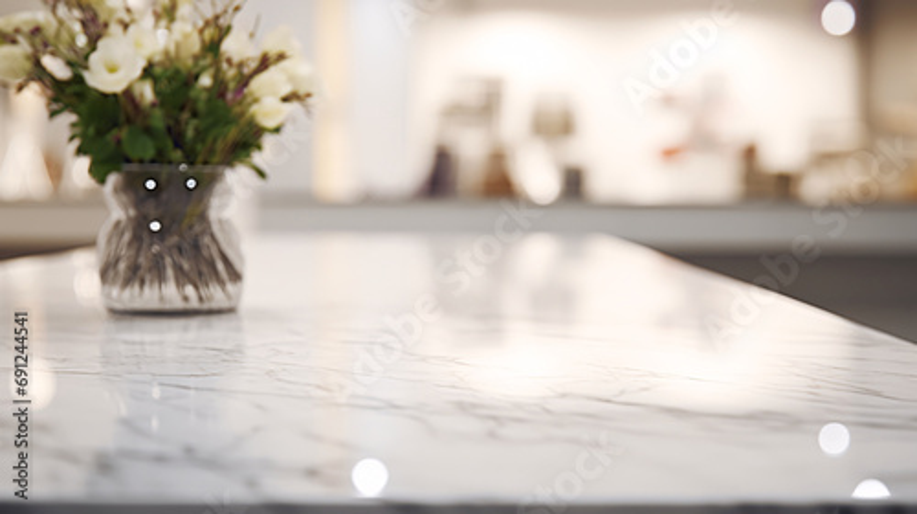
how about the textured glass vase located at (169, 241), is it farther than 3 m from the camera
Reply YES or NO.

NO

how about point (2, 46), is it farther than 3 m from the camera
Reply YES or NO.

NO

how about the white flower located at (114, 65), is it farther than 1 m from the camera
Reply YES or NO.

YES

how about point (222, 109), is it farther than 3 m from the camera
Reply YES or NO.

NO

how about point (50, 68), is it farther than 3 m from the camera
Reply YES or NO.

NO

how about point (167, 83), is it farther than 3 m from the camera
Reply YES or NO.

NO

